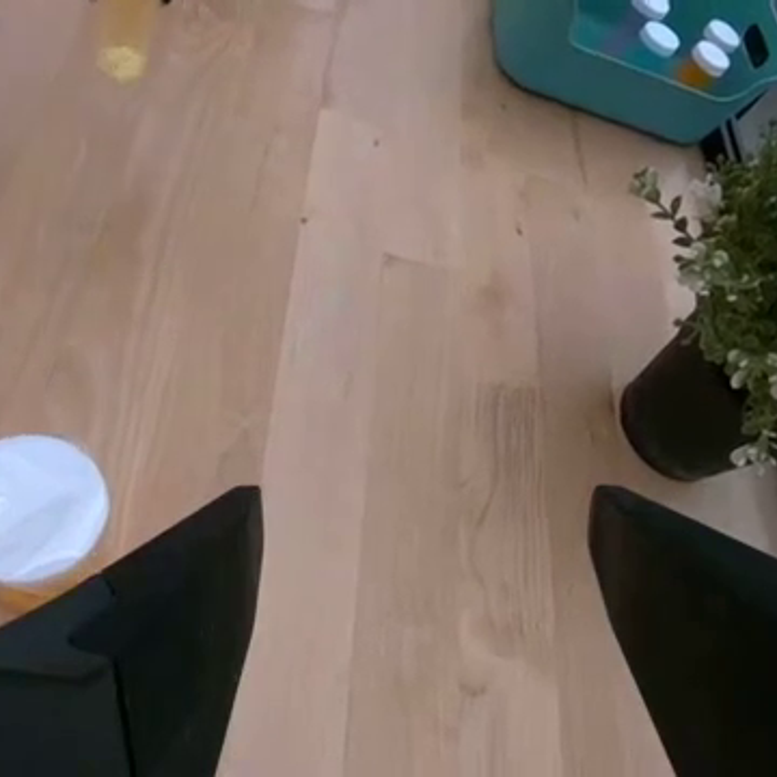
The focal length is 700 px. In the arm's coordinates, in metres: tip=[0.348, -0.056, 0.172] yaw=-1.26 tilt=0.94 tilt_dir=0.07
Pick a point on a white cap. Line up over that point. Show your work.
White cap: pixel (24, 499)
Spot straight below the gripper: (232, 683)
Error right in the image: about -0.075 m
Error up in the image: about 0.038 m
Image right, in the arm's axes = (cos(yaw), sin(yaw)) = (cos(-1.26), sin(-1.26)) = (0.306, -0.952)
Image up, in the arm's axes = (-sin(yaw), cos(yaw)) = (0.952, 0.306)
Move = error right * image right + error up * image up = -0.075 * (0.306, -0.952) + 0.038 * (0.952, 0.306) = (0.013, 0.083) m
Goal = tip + move = (0.348, -0.056) + (0.013, 0.083) = (0.361, 0.027) m
Length of the move = sqrt(0.013^2 + 0.083^2) = 0.084 m
Lined up before moving (within 0.02 m)? 0.084 >= 0.02, so no
